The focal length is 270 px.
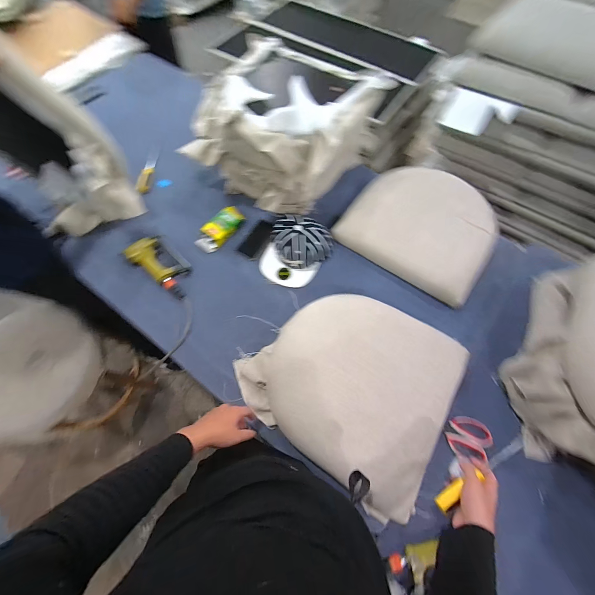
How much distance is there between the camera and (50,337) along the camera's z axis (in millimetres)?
981

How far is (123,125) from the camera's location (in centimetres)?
120.0

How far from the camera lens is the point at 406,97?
1.421 metres

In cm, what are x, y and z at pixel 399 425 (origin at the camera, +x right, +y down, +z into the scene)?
(24.0, 29.9, 62.8)

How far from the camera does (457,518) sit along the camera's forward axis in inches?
18.92

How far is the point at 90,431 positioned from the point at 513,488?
1.676 metres

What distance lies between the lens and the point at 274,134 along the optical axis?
716 millimetres

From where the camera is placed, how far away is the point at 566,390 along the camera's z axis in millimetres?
573

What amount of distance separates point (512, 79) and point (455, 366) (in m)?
1.117

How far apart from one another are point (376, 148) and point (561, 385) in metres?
1.476

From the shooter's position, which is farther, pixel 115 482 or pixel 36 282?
pixel 36 282

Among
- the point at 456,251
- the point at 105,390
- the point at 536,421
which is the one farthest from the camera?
the point at 105,390

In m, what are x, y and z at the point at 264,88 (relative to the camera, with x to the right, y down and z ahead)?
(-0.119, -0.757, 0.970)

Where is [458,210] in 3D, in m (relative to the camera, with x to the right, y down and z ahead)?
(0.541, -0.291, 0.899)

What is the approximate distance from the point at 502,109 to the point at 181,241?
3.972 ft

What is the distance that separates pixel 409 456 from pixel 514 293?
608mm

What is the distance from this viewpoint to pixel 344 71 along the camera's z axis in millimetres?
893

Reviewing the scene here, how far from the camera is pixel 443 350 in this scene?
2.303 feet

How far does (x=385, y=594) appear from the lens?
374 mm

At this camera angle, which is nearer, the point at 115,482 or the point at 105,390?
the point at 115,482

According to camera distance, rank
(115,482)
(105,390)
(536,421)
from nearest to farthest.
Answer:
(115,482) < (536,421) < (105,390)

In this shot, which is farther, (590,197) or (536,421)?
(590,197)

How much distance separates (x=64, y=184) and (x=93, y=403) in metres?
1.077
